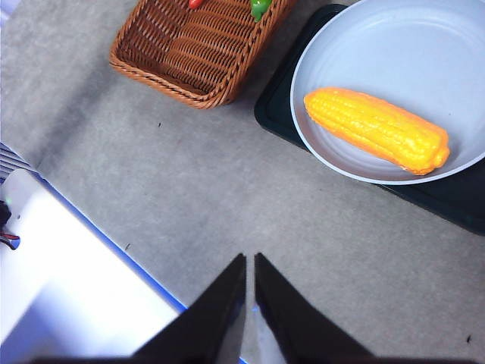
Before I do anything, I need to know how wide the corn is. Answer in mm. 45 mm
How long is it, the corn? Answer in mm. 134 mm
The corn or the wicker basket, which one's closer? The corn
